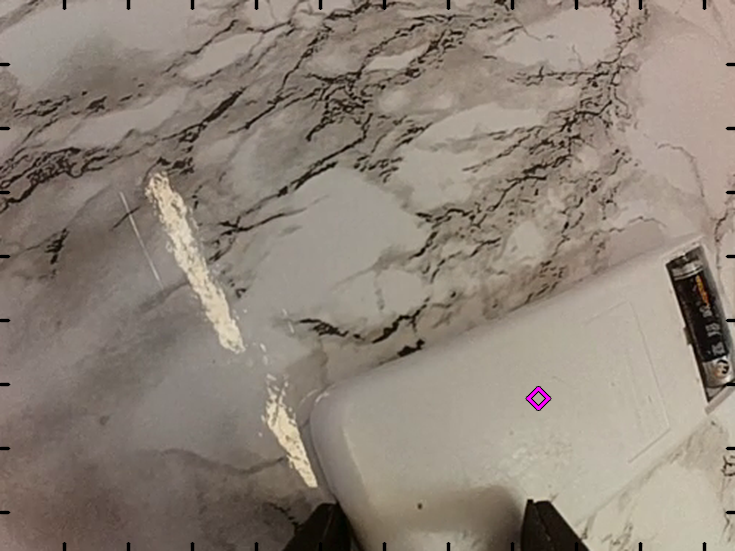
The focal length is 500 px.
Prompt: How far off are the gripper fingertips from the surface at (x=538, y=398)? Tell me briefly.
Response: The gap between the jaw tips and the surface at (x=538, y=398) is about 1.4 inches.

